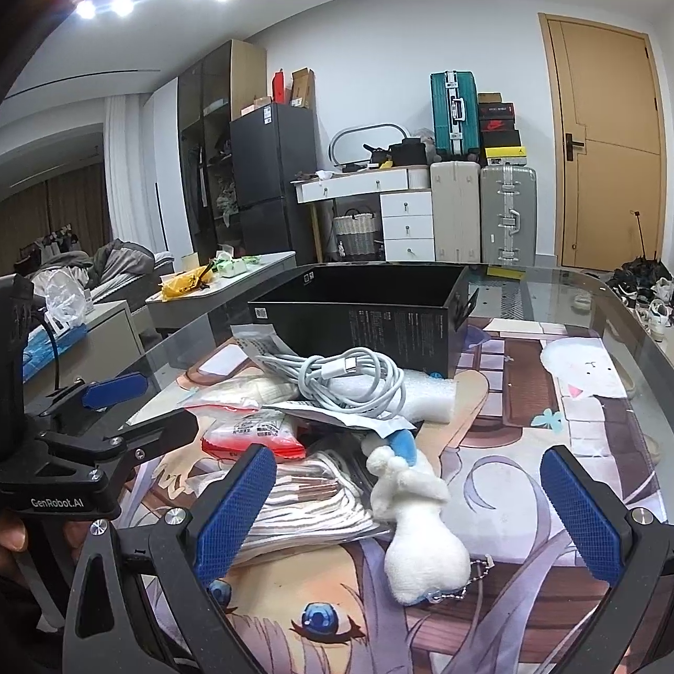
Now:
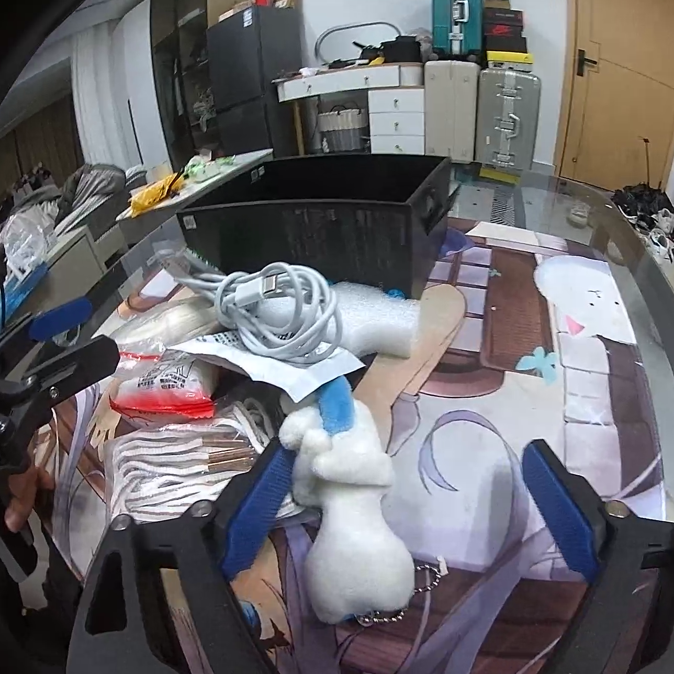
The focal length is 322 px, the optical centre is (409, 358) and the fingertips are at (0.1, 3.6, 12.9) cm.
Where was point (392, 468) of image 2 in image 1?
[448, 490]
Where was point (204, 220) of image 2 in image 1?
[275, 312]
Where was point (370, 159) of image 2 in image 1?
[405, 269]
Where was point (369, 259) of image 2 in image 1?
[416, 350]
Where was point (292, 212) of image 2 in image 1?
[357, 312]
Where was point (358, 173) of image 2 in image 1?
[397, 281]
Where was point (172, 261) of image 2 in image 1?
[250, 343]
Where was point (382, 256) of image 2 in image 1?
[426, 347]
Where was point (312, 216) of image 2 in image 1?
[372, 316]
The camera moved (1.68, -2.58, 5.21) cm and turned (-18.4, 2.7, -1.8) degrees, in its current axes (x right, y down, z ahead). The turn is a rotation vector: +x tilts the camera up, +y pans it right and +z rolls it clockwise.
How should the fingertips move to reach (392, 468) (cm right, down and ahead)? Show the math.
Match in image 1: (448, 490)
Lens distortion: too large to triangulate
Estimated depth ≈ 13.1 cm
Right of the camera = (x - centre x) × depth / focal length = (392 - 409) × 13.1 / 322 = -0.7 cm
Down from the camera = (y - centre y) × depth / focal length = (468 - 358) × 13.1 / 322 = 4.5 cm
Offset = (right, down, depth) - fingertips = (-0.7, 4.5, 13.1) - (0.1, 3.6, 12.9) = (-0.8, 0.9, 0.2) cm
Would the fingertips close on that exact spot? yes
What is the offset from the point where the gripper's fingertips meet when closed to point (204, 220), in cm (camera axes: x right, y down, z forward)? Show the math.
Match in image 1: (275, 312)
Lens distortion: too large to triangulate
Estimated depth ≈ 17.0 cm
Right of the camera ≈ -13.9 cm
Down from the camera ≈ -9.4 cm
Offset = (right, down, depth) - fingertips = (-13.9, -9.4, 17.0) - (0.1, 3.6, 12.9) = (-14.0, -13.0, 4.1) cm
Would the fingertips close on that exact spot? no
